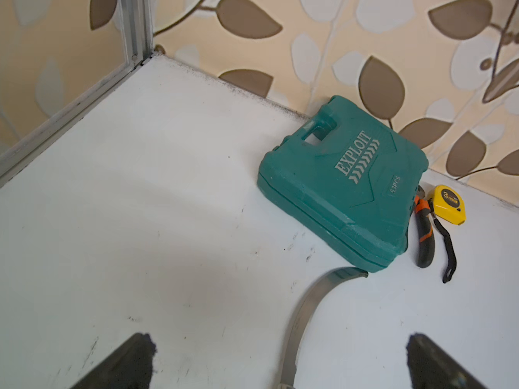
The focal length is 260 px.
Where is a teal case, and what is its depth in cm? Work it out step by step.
Position in the image: (341, 182)
Edges: (293, 134), (408, 224)
Apparent size = sqrt((408 - 293)**2 + (224 - 134)**2) = 146 px
Real size ~ 17.9 cm
Depth = focal length * real size / apparent size = 260 * 17.9 / 146 = 31.9 cm
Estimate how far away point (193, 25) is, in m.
0.45
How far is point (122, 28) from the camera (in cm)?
43.3
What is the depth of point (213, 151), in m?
0.36
